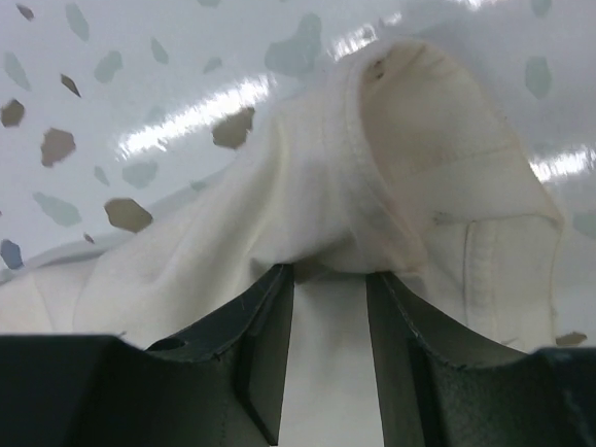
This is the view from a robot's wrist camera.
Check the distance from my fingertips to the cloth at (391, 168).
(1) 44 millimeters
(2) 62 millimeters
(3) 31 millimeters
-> 1
